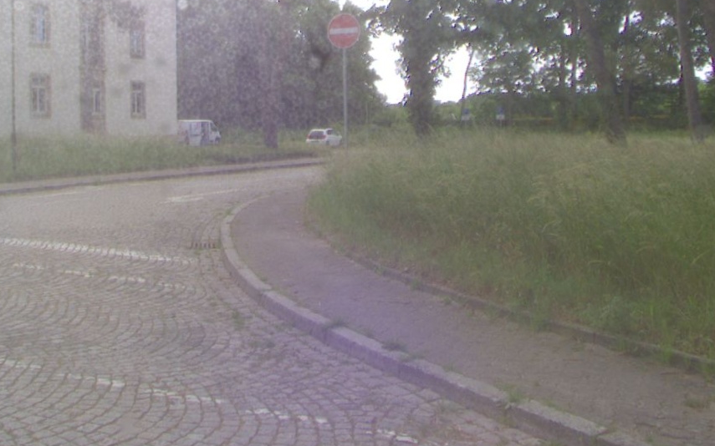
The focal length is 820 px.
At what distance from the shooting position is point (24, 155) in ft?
74.1

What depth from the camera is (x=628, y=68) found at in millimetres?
45816

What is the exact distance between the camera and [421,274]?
26.2 ft

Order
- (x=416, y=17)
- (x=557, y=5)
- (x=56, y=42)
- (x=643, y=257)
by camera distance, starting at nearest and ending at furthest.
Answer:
(x=643, y=257)
(x=557, y=5)
(x=416, y=17)
(x=56, y=42)

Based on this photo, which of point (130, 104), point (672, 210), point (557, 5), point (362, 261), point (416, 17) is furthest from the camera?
point (130, 104)

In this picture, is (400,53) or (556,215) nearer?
(556,215)

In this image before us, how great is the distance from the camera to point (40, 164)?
23.2 metres

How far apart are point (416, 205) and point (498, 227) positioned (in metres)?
1.27

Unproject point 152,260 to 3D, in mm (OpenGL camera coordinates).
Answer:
(-2505, -446, -9897)

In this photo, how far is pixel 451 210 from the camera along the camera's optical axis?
8.85 metres

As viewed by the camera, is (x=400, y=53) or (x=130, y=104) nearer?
(x=400, y=53)

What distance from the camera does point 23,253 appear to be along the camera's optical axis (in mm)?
9872

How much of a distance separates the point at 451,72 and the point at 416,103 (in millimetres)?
2151

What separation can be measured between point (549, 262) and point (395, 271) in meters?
1.75

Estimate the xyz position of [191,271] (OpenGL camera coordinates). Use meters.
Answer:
(-1.91, -0.54, -9.33)

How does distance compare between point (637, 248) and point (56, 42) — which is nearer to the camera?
point (637, 248)

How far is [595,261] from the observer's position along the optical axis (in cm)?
668

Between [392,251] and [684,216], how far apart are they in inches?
122

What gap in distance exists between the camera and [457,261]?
774 centimetres

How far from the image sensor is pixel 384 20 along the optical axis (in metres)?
18.0

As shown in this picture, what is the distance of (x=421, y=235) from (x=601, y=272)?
2829 millimetres

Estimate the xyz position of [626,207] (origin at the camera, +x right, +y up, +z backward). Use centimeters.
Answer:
(205, 13, -670)

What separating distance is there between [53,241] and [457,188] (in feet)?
18.4
